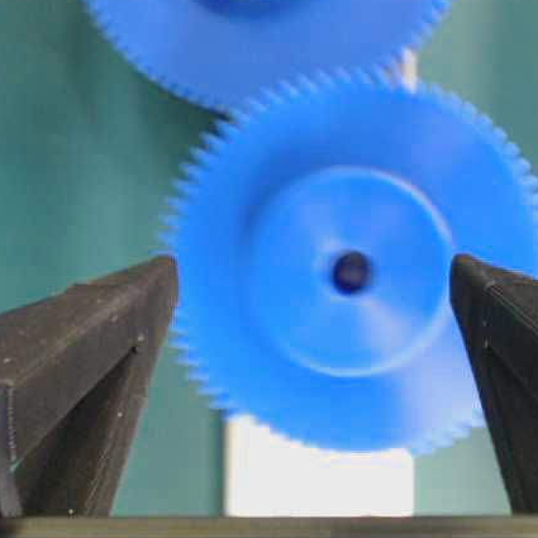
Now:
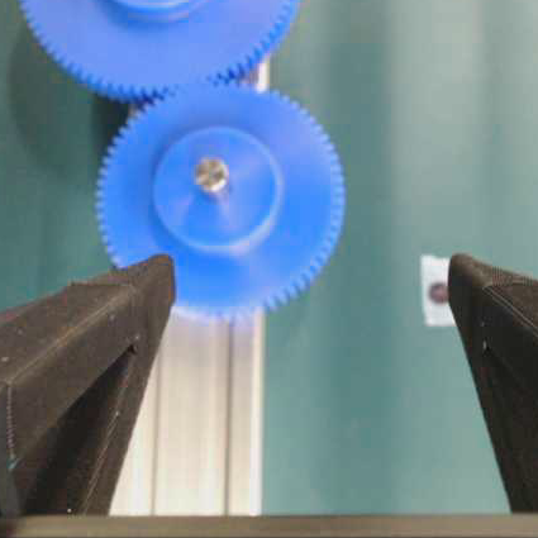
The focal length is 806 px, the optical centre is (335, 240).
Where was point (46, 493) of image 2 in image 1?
on the gripper
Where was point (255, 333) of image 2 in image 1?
hidden
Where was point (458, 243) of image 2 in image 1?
out of view
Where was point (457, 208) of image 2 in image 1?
out of view
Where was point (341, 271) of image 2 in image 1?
hidden
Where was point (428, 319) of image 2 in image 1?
out of view
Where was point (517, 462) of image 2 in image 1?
on the gripper
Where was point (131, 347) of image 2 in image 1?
on the gripper
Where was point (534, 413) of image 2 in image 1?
on the gripper
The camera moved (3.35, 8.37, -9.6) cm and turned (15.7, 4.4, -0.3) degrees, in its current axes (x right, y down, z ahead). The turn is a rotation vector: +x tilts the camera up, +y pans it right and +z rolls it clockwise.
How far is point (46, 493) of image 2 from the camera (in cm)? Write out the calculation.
Same point in image 1: it moves with the camera, so can't triangulate
Depth ≈ 12.4 cm
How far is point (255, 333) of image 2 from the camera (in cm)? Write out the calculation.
Same point in image 1: hidden, so can't triangulate
Depth ≈ 35.0 cm
